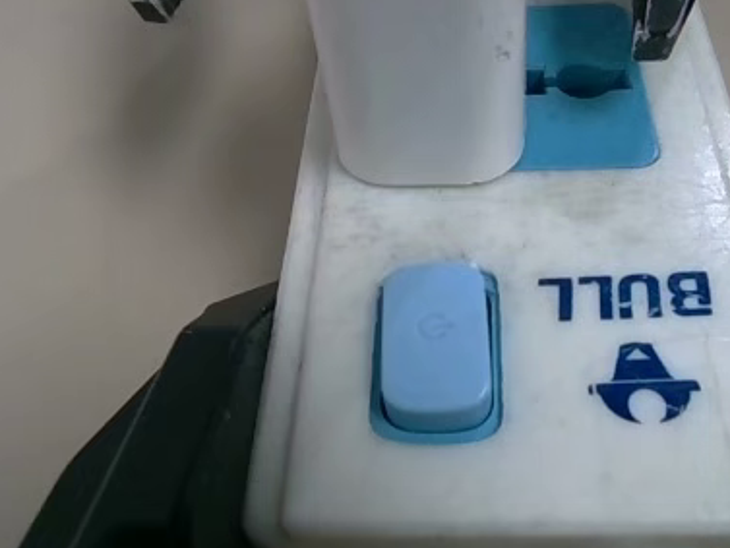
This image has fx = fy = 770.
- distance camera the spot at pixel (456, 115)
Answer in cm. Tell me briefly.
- It's roughly 8.3 cm from the lens.
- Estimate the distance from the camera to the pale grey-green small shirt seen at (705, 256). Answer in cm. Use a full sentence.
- I can't answer that: there isn't a pale grey-green small shirt in the photo.
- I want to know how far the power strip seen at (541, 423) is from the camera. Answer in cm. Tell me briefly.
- Looks like 7.2 cm.
